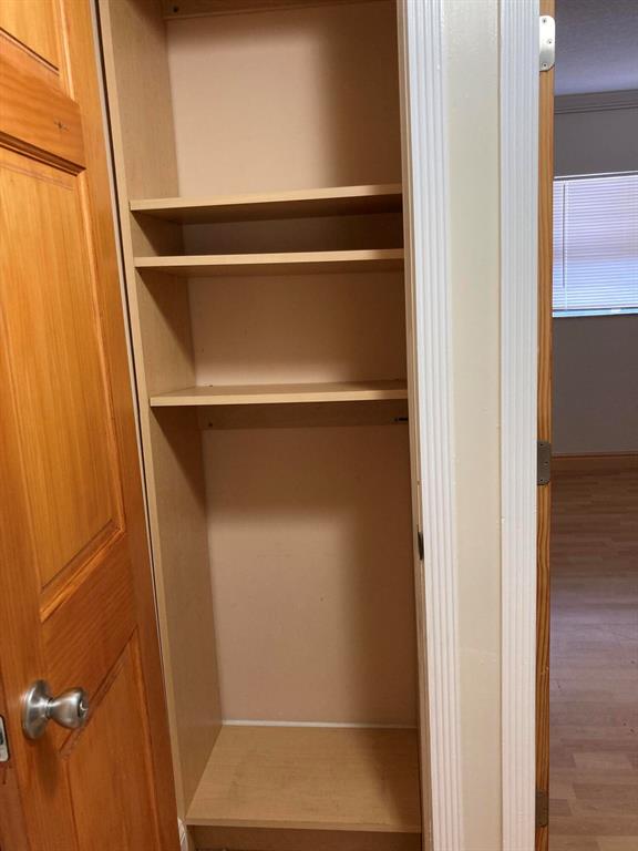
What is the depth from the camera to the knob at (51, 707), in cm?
86.3
